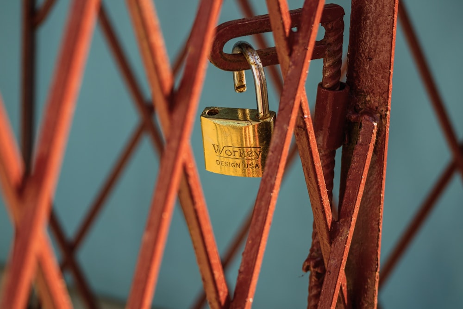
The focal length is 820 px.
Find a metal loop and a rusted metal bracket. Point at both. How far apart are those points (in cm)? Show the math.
Metal loop: at (256, 76), depth ~ 48.0 cm
Rusted metal bracket: at (262, 28), depth ~ 46.0 cm
Difference across the image ~ 2.5 cm
Depth difference = 48.0 - 46.0 = 2.0 cm
Distance = sqrt(difference across the image**2 + depth difference**2) = sqrt(2.5**2 + 2.0**2) = 3.2 cm
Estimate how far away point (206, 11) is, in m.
0.382
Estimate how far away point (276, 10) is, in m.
0.419
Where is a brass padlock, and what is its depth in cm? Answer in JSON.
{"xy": [240, 126], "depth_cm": 53.0}
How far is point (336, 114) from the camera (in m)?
0.492
